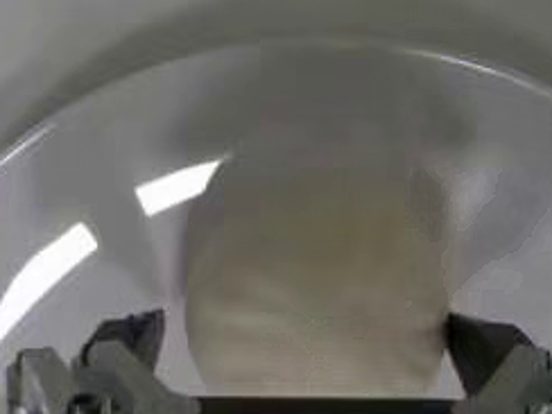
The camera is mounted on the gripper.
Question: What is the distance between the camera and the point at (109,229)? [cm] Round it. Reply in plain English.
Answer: About 23 cm from the camera.

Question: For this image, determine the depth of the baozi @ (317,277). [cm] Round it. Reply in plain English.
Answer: Maybe 24 cm.

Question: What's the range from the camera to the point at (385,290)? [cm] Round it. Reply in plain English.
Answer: It's about 24 cm away.

